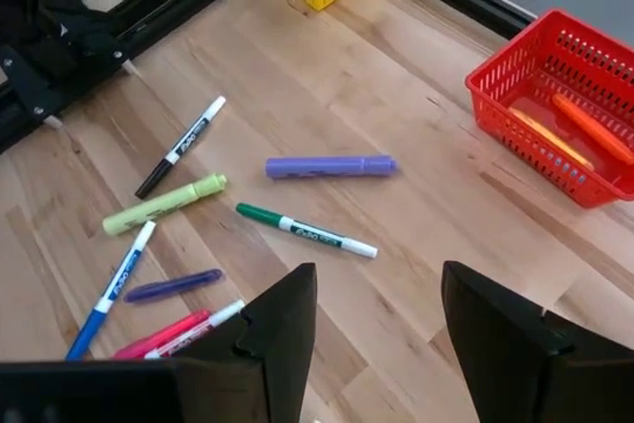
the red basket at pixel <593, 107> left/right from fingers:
21.4 centimeters right.
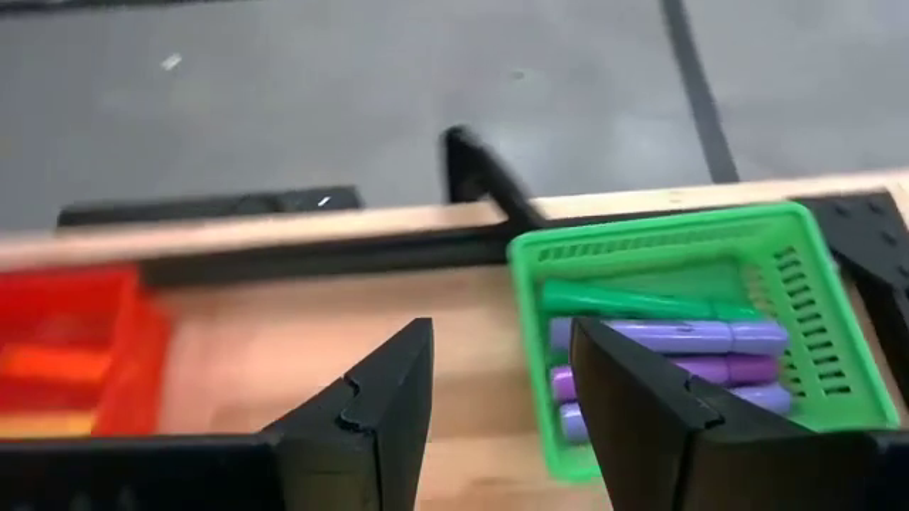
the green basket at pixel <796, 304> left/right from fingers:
16.7 centimeters right.
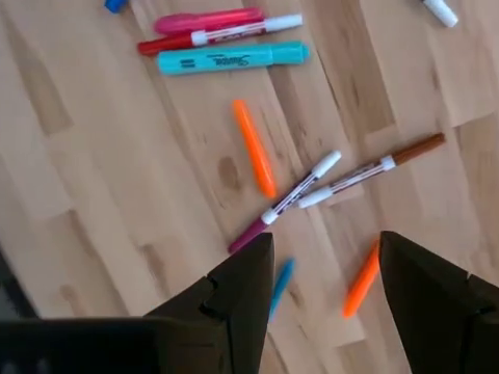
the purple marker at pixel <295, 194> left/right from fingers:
1.2 centimeters left.
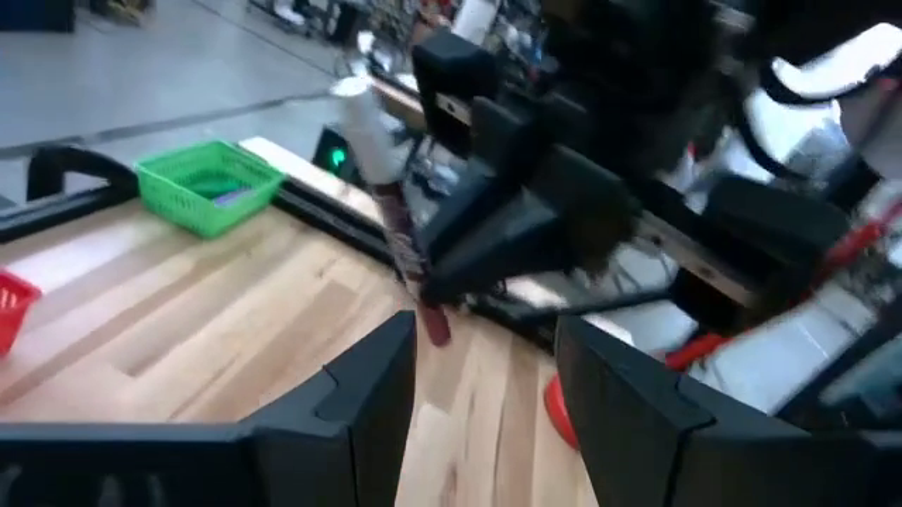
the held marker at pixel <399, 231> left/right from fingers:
2.8 centimeters left.
